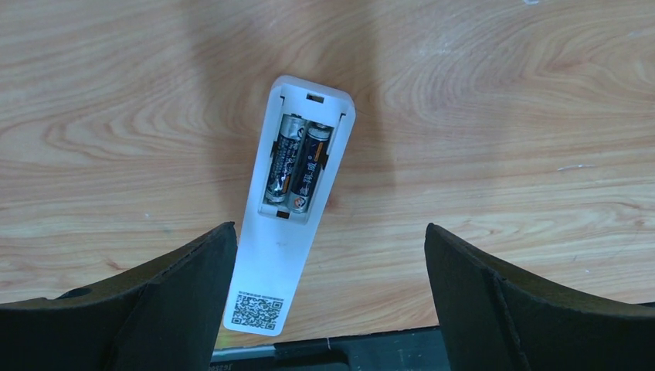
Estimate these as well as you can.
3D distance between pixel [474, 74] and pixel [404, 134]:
4.0 centimetres
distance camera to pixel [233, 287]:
18.0 centimetres
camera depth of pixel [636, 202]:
18.6 centimetres
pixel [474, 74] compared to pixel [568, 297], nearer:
pixel [568, 297]
